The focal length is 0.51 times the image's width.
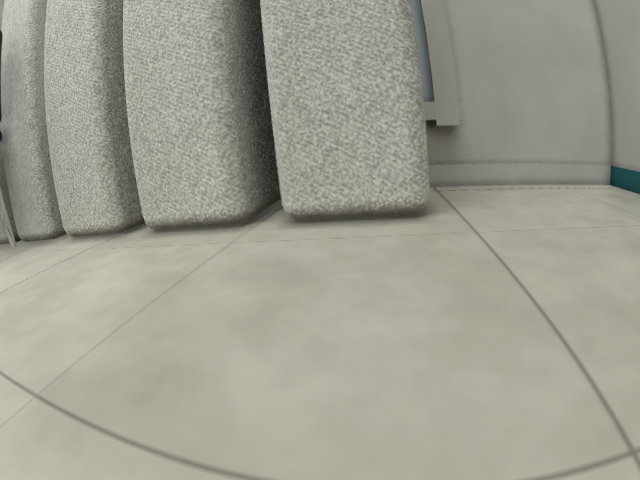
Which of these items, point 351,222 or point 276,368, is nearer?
point 276,368

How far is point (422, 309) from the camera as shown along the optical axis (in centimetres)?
34.1

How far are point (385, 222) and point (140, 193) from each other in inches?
26.72

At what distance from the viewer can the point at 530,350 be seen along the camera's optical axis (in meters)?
0.24

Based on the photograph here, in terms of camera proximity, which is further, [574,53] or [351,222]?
[574,53]

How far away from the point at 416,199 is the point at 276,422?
1.947 feet

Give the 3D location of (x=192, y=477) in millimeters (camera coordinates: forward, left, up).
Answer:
(159, 81, -151)

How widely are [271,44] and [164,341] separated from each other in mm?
654

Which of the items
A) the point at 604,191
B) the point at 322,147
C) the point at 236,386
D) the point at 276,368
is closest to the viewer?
the point at 236,386

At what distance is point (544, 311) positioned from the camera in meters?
0.29

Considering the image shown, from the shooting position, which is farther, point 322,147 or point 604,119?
point 604,119

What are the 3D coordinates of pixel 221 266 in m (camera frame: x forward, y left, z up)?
(0.545, 0.169, -0.046)

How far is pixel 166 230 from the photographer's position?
895 mm

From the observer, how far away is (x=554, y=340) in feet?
0.79

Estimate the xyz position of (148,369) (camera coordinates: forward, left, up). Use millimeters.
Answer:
(273, 168, -127)

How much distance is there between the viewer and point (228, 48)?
70.4 cm

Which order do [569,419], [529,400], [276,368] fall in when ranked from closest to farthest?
1. [569,419]
2. [529,400]
3. [276,368]

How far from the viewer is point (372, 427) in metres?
0.20

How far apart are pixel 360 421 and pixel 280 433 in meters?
0.06

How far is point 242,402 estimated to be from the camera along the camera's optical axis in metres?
0.23

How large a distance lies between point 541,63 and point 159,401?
141.5 centimetres

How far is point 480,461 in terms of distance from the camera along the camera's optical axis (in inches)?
5.92

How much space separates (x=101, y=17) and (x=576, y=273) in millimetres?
1350
